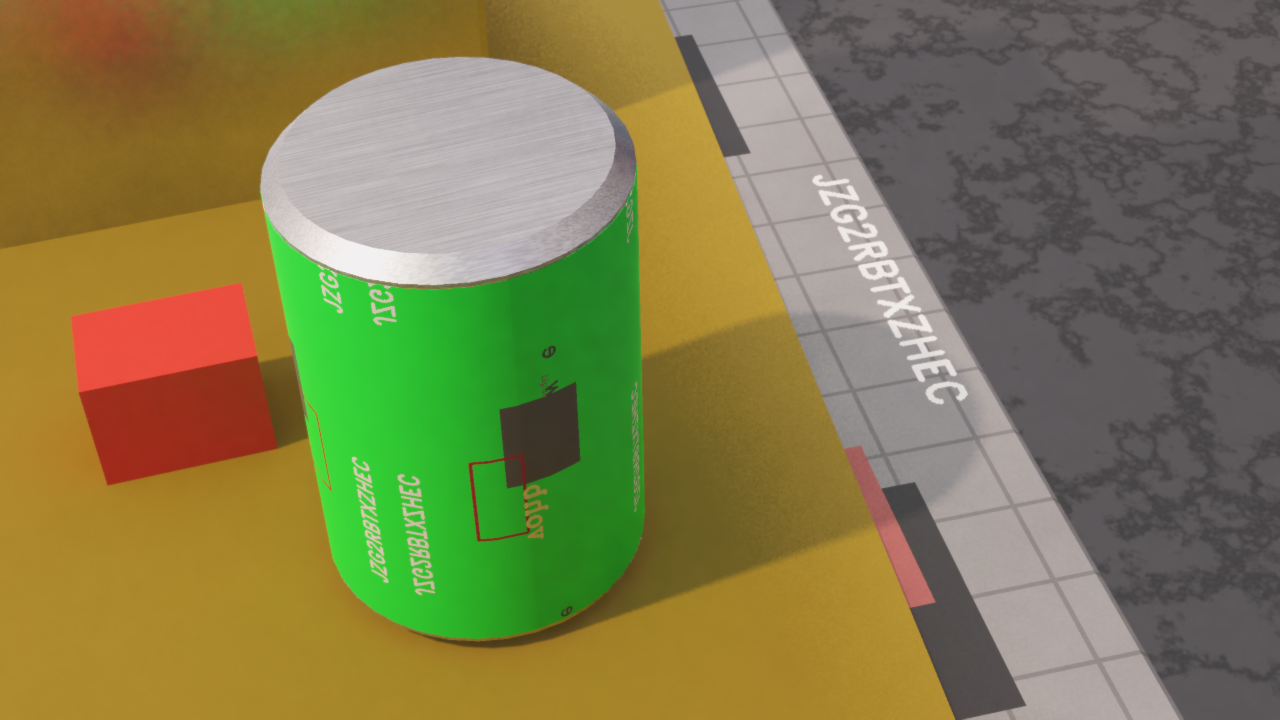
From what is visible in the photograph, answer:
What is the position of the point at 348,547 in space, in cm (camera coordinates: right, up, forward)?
(-6.4, -4.1, 39.2)

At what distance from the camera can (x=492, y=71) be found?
0.371m

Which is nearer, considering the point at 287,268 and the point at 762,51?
the point at 287,268

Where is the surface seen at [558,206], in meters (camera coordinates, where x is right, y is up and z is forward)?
(-0.015, 0.029, 0.337)

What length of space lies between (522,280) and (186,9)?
0.194 m

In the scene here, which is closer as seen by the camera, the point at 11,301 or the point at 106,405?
the point at 106,405

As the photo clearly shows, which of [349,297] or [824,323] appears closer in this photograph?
[349,297]

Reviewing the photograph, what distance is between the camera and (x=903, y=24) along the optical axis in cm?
174.8

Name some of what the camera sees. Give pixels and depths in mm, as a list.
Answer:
- can [466, 339]: 336 mm

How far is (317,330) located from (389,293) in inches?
0.99

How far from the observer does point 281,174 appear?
346 mm

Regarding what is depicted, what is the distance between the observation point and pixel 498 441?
355mm

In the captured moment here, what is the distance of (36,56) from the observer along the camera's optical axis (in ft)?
1.553

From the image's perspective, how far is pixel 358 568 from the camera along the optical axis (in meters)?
0.394

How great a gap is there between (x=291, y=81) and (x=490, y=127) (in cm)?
16.3

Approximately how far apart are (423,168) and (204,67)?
0.554 ft

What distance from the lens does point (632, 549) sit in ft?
1.342

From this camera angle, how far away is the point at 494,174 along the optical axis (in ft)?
1.130
